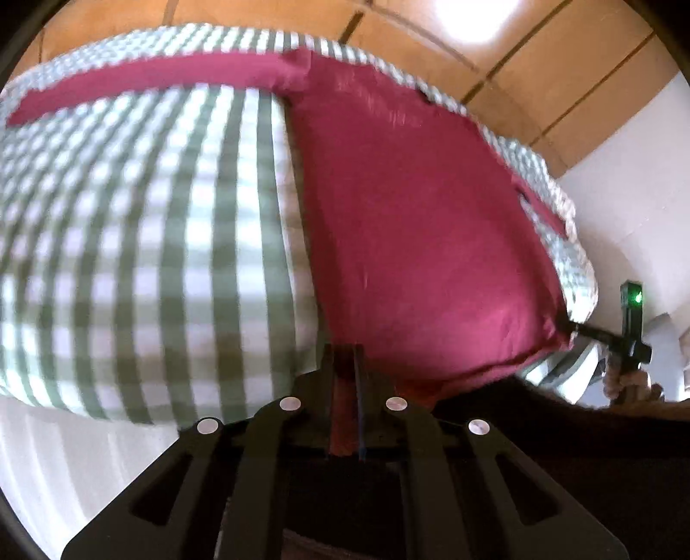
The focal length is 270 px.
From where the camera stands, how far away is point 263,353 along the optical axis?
127mm

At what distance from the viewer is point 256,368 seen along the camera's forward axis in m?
0.124

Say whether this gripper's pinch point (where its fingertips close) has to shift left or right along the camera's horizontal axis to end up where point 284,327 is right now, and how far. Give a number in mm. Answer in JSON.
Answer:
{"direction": "left", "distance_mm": 30}

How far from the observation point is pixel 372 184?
0.642 ft

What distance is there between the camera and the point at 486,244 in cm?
22.4

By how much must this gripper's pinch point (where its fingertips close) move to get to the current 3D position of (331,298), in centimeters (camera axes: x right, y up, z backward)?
(-0.6, 3.1, -1.9)

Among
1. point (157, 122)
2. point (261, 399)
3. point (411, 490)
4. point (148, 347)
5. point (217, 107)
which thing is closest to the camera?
point (411, 490)

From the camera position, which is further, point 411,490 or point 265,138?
point 265,138

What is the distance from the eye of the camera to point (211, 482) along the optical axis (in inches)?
1.77

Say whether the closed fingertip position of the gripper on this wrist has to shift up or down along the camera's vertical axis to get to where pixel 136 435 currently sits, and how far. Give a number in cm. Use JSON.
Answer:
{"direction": "down", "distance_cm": 3.4}

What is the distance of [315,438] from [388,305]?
0.344 feet

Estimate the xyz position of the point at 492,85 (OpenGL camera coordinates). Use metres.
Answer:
(0.422, 0.582, -0.496)

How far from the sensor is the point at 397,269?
16.8 cm

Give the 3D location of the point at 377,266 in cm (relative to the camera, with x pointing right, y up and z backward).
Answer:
(2.1, 1.5, -16.3)

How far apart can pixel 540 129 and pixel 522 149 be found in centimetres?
14.6

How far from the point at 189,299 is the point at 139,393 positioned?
55 mm

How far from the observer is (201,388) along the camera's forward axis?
0.355 feet

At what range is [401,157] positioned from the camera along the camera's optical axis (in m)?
0.231

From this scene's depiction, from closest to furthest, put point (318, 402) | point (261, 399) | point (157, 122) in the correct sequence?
point (318, 402) < point (261, 399) < point (157, 122)

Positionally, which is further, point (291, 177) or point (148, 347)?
point (291, 177)

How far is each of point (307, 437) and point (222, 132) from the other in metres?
0.217

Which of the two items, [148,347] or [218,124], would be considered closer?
[148,347]

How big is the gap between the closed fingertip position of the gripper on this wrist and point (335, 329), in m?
0.021

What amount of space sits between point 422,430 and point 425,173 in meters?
0.237

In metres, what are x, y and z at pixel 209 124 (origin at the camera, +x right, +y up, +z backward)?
(-0.111, 0.138, -0.169)

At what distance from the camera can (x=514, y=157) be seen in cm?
61.6

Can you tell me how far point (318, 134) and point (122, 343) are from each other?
0.213m
